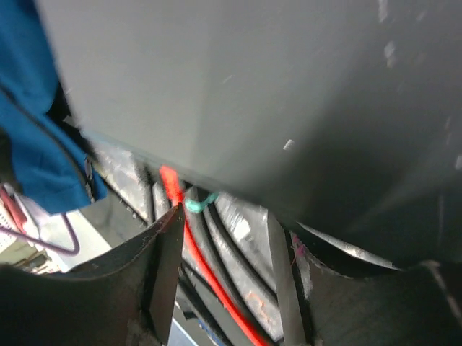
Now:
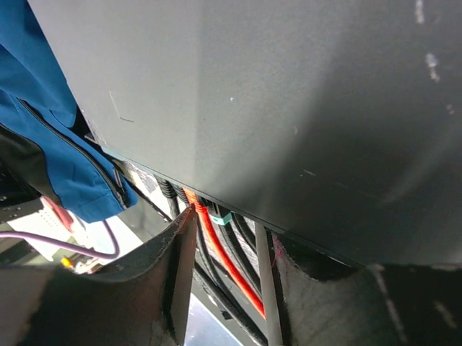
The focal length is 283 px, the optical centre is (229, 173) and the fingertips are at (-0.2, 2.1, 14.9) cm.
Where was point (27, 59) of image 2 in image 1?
[14, 35]
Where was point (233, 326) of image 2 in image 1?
[193, 327]
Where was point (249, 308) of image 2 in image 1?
[214, 304]
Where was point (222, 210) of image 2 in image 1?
[201, 196]
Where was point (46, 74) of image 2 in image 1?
[30, 53]
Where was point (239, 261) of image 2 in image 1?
[211, 253]
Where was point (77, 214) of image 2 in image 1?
[39, 205]
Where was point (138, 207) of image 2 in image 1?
[105, 203]
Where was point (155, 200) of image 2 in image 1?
[125, 195]
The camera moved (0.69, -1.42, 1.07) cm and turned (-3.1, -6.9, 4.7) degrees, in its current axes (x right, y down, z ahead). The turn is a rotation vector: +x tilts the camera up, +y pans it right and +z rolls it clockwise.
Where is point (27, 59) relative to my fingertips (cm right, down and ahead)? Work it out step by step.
In image 1: (14, 35)
Lens distortion: small
Without the rotation = (14, 35) rotated by (3.1, 6.9, -4.7) degrees = (49, 44)
Parallax in x = 49 − 27 = 22 px
Pixels from centre = 49 − 229 = -180 px
Depth = (focal length × move right − pixels from centre × move ahead) / parallax = (283 × 0.69 − (-180) × 1.07) / 22 = (195.27 − (-192.6)) / 22 = 387.87 / 22 = 17.6 cm
Right of the camera ≈ -12.7 cm
Down from the camera ≈ -7.2 cm
From the fingertips = (right, down, depth) − fingertips = (-12.7, -7.2, 17.6) − (-0.2, 2.1, 14.9) = (-12.5, -9.3, 2.7) cm
Is that point where the fingertips would close? no
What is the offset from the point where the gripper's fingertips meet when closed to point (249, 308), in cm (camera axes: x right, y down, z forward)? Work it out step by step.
In image 1: (214, 304)
Lens distortion: small
Without the rotation = (214, 304) rotated by (3.1, 6.9, -4.7) degrees = (258, 286)
Parallax in y = 286 − 308 = -22 px
Pixels from centre = 286 − 173 = 113 px
Depth = (focal length × move down − pixels from centre × move ahead) / parallax = (283 × (-1.42) − 113 × 1.07) / (-22) = (-401.86 − 120.91) / (-22) = -522.77 / (-22) = 23.8 cm
Right of the camera = (x − centre x) × depth / focal length = (249 − 229) × 23.8 / 283 = 1.7 cm
Down from the camera = (y − centre y) × depth / focal length = (308 − 173) × 23.8 / 283 = 11.4 cm
From the fingertips = (right, down, depth) − fingertips = (1.7, 11.4, 23.8) − (-0.2, 2.1, 14.9) = (1.9, 9.3, 8.9) cm
Is that point where the fingertips would close? no
